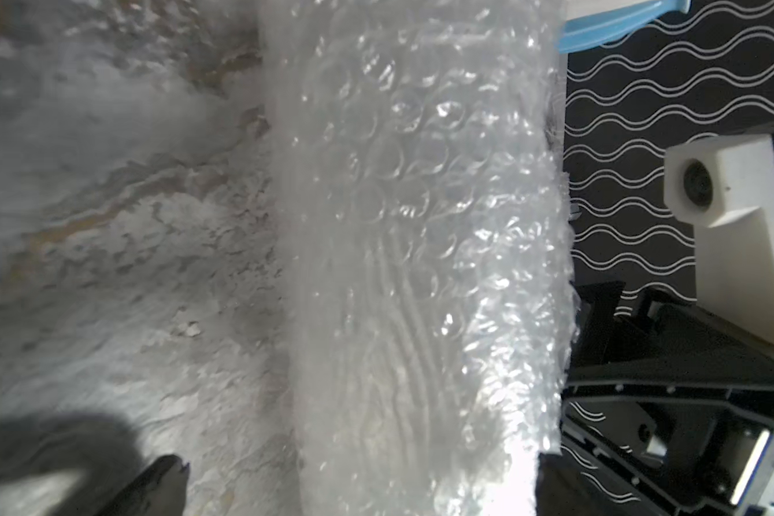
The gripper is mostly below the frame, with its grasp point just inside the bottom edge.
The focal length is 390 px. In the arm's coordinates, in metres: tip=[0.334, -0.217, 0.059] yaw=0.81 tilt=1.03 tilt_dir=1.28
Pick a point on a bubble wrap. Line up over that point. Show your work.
Bubble wrap: pixel (413, 26)
Spot straight below the gripper: (239, 429)
Gap right in the picture ≈ 0.005 m
Gap up in the picture ≈ 0.100 m
Picture right, in the arm's axes = (cos(yaw), sin(yaw)) = (cos(0.81), sin(0.81)) = (0.689, 0.724)
Picture up, in the arm's axes = (-sin(yaw), cos(yaw)) = (-0.724, 0.689)
Move = gap right × picture right + gap up × picture up = 0.005 × (0.689, 0.724) + 0.100 × (-0.724, 0.689) = (-0.069, 0.073) m
Goal = tip + move = (0.334, -0.217) + (-0.069, 0.073) = (0.265, -0.144) m
Distance to move = √((-0.069)² + 0.073²) = 0.100 m
Lined up before the move (within 0.02 m)? 0.100 ≥ 0.02, so no
